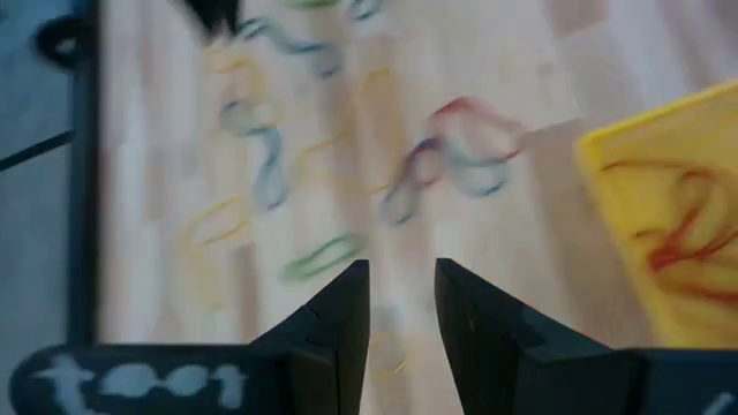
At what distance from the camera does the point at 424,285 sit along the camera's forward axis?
30.9 centimetres

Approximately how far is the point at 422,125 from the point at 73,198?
447 mm

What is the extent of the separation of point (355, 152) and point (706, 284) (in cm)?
27.9

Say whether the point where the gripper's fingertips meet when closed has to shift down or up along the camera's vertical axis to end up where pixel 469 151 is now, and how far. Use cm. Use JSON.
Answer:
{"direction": "up", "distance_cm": 7.0}

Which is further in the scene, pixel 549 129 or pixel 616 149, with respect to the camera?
pixel 549 129

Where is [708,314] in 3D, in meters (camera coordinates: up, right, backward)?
(-0.066, 0.217, -0.238)

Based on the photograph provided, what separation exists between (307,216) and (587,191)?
239 mm

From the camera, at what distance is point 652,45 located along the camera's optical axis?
28.1 cm

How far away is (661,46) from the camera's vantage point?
0.915 feet

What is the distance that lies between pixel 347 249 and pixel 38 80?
2.76 m

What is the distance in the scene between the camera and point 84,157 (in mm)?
473

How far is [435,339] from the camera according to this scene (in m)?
0.30

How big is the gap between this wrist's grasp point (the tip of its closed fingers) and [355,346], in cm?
3.8

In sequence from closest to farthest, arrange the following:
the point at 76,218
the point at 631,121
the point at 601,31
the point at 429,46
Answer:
the point at 631,121, the point at 601,31, the point at 429,46, the point at 76,218

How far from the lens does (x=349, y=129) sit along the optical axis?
1.183ft

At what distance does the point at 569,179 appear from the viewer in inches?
11.21

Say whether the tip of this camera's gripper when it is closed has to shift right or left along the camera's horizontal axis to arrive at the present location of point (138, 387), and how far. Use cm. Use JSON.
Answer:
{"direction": "left", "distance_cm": 3.2}

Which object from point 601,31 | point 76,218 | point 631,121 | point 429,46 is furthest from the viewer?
point 76,218

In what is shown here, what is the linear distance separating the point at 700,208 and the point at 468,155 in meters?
0.16

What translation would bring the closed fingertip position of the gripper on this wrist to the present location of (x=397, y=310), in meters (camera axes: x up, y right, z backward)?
(-0.064, 0.011, -0.203)

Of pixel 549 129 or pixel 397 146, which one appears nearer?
pixel 549 129

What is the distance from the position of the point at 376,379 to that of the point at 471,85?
0.26 m

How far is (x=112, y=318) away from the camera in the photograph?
424 millimetres

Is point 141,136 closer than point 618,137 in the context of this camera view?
No

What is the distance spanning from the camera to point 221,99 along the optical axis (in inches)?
16.81

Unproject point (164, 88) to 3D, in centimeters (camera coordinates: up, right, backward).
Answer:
(15.5, -26.0, -46.4)

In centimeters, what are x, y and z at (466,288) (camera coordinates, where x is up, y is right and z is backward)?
(-1.7, 2.1, -8.4)
